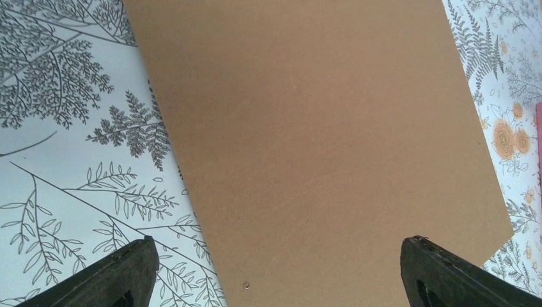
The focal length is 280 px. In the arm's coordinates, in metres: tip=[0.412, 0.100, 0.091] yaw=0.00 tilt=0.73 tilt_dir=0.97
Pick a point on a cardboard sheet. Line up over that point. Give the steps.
Cardboard sheet: at (313, 94)
Where the gripper would land: (219, 228)
Offset right in the picture ~ 0.068 m
Offset up in the picture ~ 0.092 m
Picture right, in the arm's axes = (cos(yaw), sin(yaw)) = (cos(0.00), sin(0.00)) = (1.000, 0.000)
Picture up, in the arm's axes = (-sin(yaw), cos(yaw)) = (0.000, 1.000)
Move = offset right * picture right + offset up * picture up = 0.068 * (1.000, 0.000) + 0.092 * (0.000, 1.000) = (0.068, 0.092) m
New position = tip + move = (0.412, 0.100) + (0.068, 0.092) = (0.480, 0.192) m
Length of the move = sqrt(0.068**2 + 0.092**2) = 0.114 m
Already lined up (within 0.02 m)? 0.114 >= 0.02, so no
